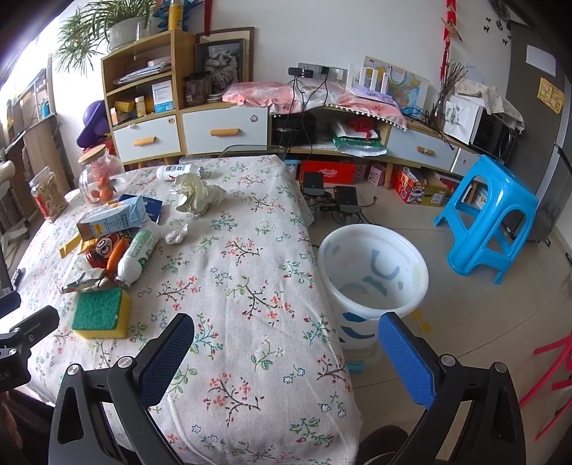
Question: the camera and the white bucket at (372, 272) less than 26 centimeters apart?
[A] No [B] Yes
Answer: A

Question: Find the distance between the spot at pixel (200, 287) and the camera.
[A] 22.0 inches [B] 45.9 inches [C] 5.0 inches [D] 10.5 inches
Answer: D

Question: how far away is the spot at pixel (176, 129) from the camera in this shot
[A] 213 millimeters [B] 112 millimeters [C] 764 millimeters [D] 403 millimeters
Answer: C

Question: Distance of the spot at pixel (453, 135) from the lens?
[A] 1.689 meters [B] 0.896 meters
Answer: B

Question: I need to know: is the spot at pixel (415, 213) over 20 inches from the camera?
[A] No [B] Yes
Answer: B

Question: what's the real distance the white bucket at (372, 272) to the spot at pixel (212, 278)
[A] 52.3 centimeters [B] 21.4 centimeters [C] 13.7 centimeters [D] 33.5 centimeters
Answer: D

